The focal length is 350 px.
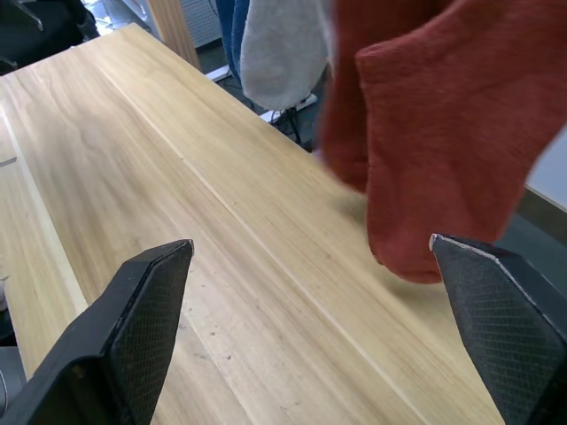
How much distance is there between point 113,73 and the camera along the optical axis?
1.522 ft

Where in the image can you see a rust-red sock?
(443,167)

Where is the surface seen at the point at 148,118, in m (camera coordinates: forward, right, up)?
(0.400, -0.157, 0.108)

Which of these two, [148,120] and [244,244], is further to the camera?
[148,120]

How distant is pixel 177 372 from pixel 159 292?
0.191m

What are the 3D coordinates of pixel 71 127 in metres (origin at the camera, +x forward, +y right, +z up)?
(0.405, -0.251, 0.098)

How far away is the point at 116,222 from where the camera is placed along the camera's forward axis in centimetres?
32.0

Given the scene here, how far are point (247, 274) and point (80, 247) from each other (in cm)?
15.7

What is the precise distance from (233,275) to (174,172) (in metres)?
0.133

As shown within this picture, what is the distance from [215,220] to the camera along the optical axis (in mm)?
309

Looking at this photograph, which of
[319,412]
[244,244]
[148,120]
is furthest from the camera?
[148,120]

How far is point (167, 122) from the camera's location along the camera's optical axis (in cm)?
39.1

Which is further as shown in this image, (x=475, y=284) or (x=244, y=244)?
(x=244, y=244)

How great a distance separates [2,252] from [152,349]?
0.333 metres

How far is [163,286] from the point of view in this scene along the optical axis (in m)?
0.079

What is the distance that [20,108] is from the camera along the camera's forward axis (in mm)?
437

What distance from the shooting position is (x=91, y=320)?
63mm

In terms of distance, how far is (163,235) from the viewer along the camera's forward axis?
305mm
